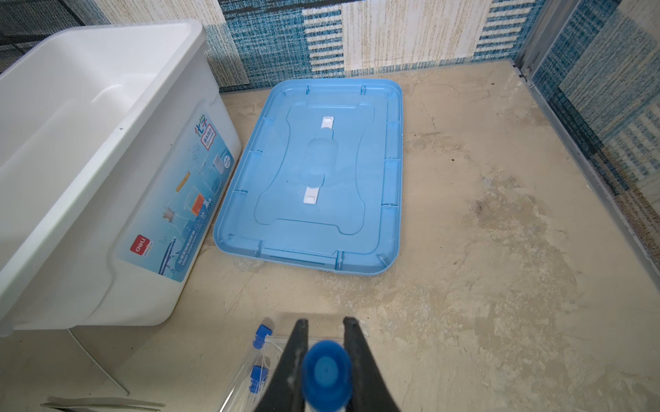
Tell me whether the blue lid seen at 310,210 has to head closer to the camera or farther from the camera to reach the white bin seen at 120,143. Closer
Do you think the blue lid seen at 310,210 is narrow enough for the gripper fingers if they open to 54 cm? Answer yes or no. Yes
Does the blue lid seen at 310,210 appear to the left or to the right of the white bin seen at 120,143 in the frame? Right
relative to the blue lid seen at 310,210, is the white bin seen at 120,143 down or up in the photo Up
